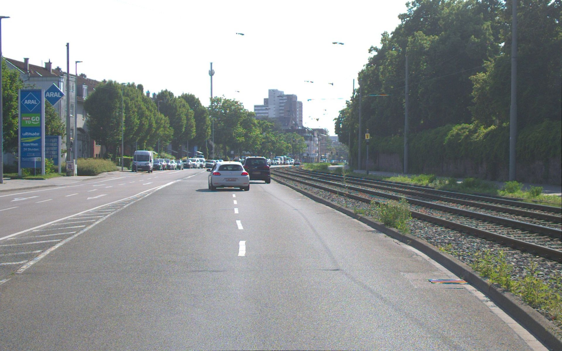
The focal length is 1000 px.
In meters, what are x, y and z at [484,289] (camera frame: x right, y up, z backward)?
(2.42, -1.38, -11.83)

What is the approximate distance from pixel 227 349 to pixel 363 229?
1309 centimetres

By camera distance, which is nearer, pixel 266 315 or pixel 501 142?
pixel 266 315

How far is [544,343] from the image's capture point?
8277 mm

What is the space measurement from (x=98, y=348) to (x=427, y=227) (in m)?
13.9

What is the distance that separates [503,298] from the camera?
428 inches

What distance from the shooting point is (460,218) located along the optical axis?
2572 centimetres

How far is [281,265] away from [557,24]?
4501 cm

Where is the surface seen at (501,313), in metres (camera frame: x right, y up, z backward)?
(2.23, -1.41, -10.04)

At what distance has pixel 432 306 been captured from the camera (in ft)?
34.0

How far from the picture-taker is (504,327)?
9169 millimetres

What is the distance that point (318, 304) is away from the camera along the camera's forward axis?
1051cm

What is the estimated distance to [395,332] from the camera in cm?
891

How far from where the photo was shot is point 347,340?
850 cm

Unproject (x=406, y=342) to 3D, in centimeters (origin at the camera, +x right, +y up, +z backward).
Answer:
(108, -143, -845)

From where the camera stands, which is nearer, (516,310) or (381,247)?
(516,310)

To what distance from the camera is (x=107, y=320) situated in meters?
9.43

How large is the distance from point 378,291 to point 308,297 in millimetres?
901

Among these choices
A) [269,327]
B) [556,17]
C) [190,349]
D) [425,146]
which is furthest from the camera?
[425,146]

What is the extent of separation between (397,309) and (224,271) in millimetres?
3737

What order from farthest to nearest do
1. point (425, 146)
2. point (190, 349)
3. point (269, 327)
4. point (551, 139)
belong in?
point (425, 146), point (551, 139), point (269, 327), point (190, 349)

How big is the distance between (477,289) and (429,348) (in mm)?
3834

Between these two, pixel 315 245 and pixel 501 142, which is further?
pixel 501 142
